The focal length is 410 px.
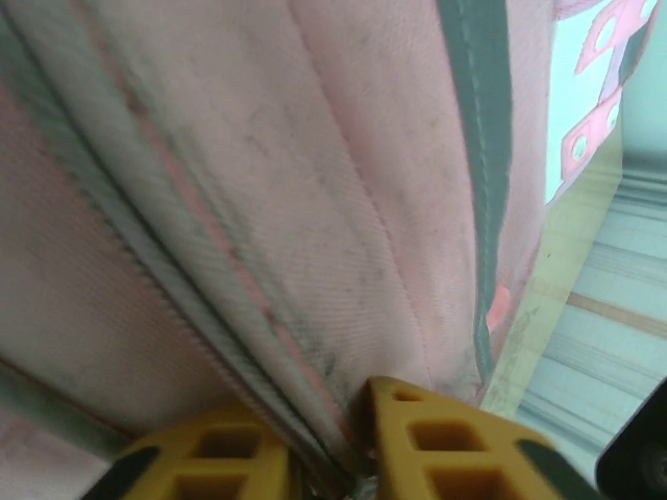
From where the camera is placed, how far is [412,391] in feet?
0.269

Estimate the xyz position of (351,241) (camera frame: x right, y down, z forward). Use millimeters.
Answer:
(4, -2, 77)

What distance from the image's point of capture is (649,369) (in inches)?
25.94

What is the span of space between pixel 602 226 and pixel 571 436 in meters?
0.388

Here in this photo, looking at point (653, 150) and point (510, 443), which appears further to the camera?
point (653, 150)

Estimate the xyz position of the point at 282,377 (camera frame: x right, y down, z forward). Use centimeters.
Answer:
(-0.8, 2.1, 6.6)

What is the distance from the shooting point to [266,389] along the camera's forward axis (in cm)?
6.7

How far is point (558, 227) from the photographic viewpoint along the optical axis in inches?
21.28

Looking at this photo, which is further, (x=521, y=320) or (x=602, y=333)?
(x=602, y=333)

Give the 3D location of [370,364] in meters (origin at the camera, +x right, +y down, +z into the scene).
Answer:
(0.009, 0.025, 0.091)

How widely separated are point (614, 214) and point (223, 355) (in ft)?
2.970

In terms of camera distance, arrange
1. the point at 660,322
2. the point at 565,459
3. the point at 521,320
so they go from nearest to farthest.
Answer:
1. the point at 565,459
2. the point at 521,320
3. the point at 660,322

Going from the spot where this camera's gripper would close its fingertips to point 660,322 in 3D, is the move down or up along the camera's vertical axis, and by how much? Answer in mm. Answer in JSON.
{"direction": "down", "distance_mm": 86}

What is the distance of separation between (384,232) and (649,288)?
32.48 inches

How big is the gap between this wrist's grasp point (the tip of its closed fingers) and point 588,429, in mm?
768

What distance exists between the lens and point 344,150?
0.071 m

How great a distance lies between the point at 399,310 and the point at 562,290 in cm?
67.7

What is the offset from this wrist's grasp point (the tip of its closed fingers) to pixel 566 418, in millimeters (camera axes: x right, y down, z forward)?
(405, 254, 602)

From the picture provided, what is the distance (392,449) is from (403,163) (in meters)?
0.051

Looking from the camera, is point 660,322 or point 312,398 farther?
point 660,322

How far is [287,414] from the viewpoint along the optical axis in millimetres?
69

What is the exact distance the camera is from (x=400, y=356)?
101mm

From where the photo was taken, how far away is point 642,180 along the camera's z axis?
0.764 meters

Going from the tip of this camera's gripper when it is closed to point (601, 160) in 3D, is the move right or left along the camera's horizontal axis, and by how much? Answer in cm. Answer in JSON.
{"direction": "right", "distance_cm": 40.4}

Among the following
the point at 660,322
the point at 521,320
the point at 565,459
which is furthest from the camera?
the point at 660,322

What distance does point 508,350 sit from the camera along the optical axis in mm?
544
